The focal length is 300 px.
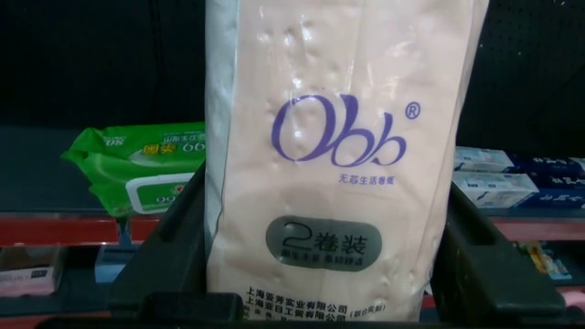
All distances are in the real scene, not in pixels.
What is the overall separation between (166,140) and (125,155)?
4.5 centimetres

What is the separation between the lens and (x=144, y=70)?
1.695 feet

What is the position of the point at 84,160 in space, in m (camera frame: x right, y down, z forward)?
(-0.203, -0.005, 0.293)

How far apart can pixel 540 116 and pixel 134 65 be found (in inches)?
36.24

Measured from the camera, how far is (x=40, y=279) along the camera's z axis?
63.7 cm

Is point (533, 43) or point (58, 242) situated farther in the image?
point (533, 43)

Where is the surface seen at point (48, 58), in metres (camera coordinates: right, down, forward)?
(-0.390, -0.172, 0.479)

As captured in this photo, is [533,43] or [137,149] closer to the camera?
[137,149]

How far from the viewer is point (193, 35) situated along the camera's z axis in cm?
49.3

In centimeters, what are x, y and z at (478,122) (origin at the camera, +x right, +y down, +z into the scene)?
(45.4, -10.3, 72.2)

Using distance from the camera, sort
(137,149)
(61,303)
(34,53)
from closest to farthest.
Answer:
1. (137,149)
2. (34,53)
3. (61,303)

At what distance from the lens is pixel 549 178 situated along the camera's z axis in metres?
0.525

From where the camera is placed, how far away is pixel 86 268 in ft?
2.269

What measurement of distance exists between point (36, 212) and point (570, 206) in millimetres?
833

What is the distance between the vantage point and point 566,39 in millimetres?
602

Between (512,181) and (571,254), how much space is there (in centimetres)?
76.9

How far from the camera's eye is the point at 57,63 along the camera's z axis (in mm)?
484

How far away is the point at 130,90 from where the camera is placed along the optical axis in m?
0.524

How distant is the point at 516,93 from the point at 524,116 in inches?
3.45

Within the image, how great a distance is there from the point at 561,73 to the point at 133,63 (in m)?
0.882

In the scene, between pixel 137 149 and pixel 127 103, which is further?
pixel 127 103

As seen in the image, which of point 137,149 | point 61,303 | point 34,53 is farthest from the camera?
point 61,303

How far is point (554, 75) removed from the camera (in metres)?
0.662
